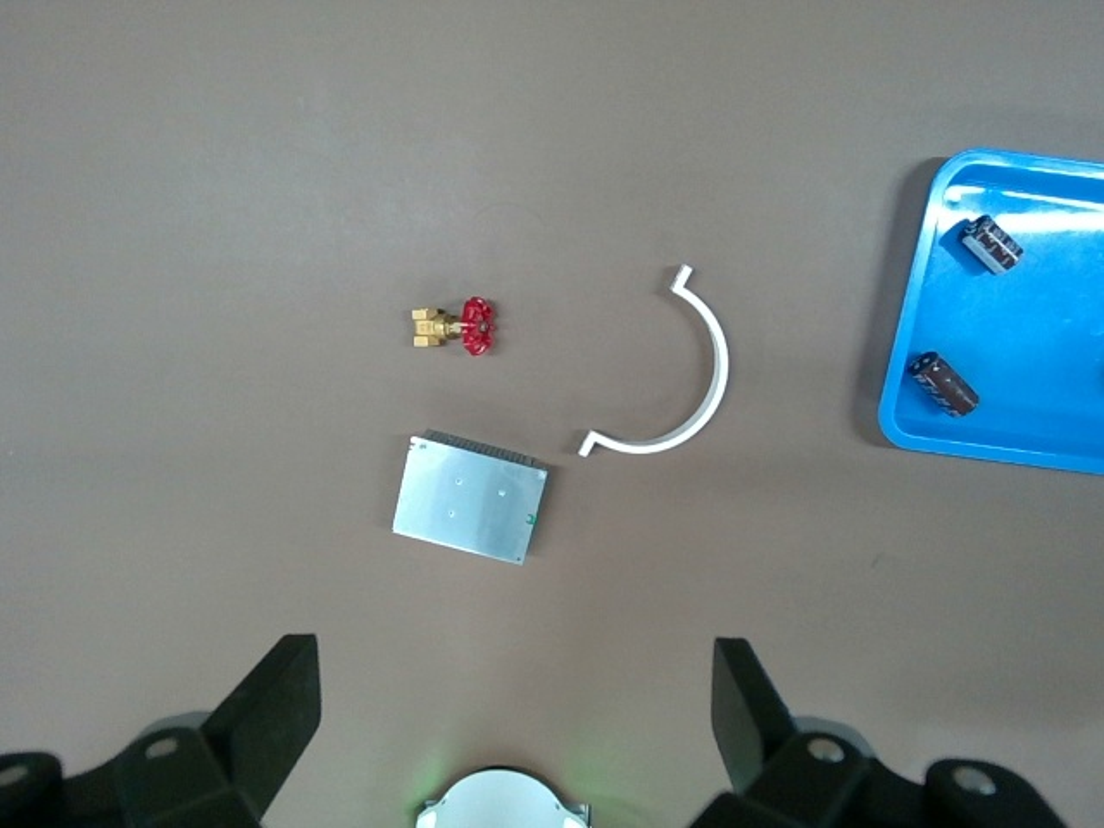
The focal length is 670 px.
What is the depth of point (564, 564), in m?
0.680
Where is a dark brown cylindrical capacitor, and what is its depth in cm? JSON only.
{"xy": [928, 370], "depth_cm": 60.0}
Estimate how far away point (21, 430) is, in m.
0.666
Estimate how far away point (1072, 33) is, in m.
0.560
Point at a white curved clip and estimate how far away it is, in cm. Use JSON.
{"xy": [649, 447], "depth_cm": 62.5}
